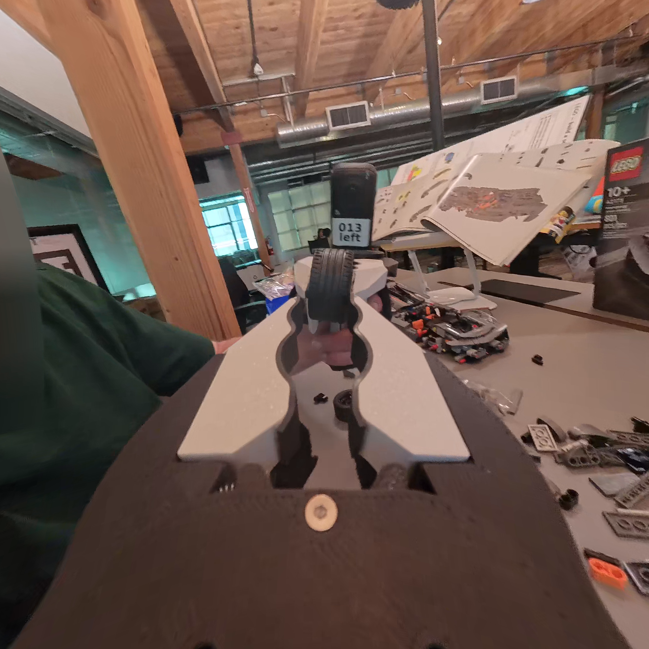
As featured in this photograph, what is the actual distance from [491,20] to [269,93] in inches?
126.31

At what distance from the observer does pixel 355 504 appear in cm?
5.1

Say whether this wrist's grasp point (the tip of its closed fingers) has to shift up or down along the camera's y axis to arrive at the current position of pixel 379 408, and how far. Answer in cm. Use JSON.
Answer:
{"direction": "down", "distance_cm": 3.8}

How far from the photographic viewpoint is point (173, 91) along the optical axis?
12.969ft

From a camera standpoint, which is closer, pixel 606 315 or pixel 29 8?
pixel 606 315

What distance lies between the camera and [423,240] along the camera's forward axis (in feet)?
2.066

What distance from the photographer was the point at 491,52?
4.492 meters

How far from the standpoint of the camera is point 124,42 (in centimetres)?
66.9

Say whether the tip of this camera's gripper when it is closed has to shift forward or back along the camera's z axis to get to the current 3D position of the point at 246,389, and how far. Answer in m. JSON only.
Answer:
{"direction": "back", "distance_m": 0.073}

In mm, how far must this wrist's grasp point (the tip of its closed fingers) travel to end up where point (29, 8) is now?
4015

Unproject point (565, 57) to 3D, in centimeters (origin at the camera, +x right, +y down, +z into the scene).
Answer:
(430.9, -477.6, 487.9)

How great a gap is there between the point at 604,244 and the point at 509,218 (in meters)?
0.149

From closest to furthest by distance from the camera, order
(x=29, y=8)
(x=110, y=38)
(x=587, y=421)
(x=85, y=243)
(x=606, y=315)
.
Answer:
(x=587, y=421), (x=606, y=315), (x=110, y=38), (x=85, y=243), (x=29, y=8)

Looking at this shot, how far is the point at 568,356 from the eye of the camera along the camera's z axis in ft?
1.246

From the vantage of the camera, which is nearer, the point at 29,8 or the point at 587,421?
the point at 587,421

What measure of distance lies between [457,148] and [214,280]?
0.781m

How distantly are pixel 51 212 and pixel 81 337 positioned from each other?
3337 millimetres

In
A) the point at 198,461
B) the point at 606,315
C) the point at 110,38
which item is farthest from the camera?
the point at 110,38

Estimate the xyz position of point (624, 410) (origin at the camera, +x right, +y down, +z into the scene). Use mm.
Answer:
(305, 87, 276)

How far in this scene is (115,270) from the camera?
10.321ft

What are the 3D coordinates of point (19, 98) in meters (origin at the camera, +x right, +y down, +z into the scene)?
(-2.258, -1.673, 2.016)

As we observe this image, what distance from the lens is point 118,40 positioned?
26.22 inches

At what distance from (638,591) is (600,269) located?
1.640ft

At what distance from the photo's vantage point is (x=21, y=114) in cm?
212.9

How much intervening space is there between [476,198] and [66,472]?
726 mm

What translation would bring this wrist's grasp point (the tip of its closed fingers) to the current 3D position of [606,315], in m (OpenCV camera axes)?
(0.484, -0.001, 0.315)

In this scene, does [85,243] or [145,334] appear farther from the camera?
[85,243]
